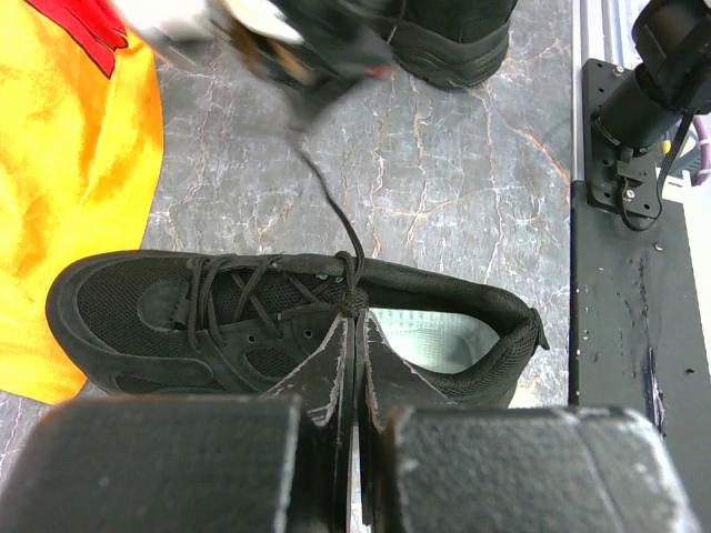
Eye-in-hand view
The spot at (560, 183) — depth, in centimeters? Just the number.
40.8
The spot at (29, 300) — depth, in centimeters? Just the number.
26.2
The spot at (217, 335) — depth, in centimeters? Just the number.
21.8
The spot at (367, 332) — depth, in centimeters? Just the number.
12.3
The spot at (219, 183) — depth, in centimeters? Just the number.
34.6
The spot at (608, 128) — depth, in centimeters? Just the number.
42.2
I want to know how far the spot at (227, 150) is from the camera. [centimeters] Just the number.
36.1
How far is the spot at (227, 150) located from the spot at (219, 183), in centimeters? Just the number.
3.4
